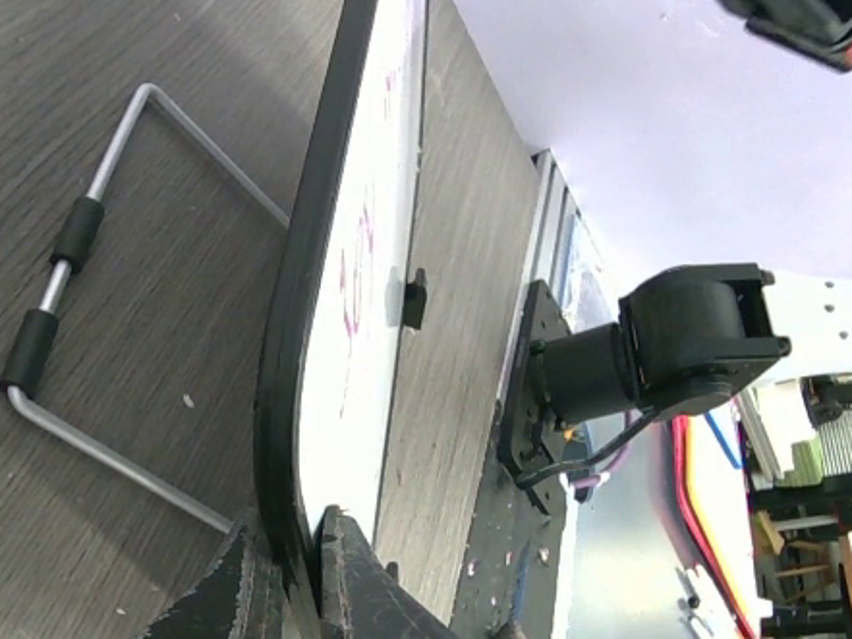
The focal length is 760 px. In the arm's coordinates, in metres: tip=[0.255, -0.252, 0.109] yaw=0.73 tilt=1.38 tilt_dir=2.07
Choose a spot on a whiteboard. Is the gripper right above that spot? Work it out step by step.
Whiteboard: pixel (315, 275)
Going straight down, the gripper lands at: (31, 591)
Error right in the picture ≈ -0.037 m (as if seen from straight overhead; perspective puts the point's pixel right of the landing spot)
Error up in the picture ≈ 0.023 m
Picture right, in the arm's axes = (cos(yaw), sin(yaw)) = (cos(0.73), sin(0.73)) = (0.745, 0.667)
Picture up, in the arm's axes = (-sin(yaw), cos(yaw)) = (-0.667, 0.745)
Move = error right * picture right + error up * picture up = -0.037 * (0.745, 0.667) + 0.023 * (-0.667, 0.745) = (-0.043, -0.008) m
New position = tip + move = (0.255, -0.252) + (-0.043, -0.008) = (0.212, -0.260) m
Length of the move = sqrt((-0.043)^2 + (-0.008)^2) = 0.044 m
Lined up (within 0.02 m)? 0.044 >= 0.02, so no
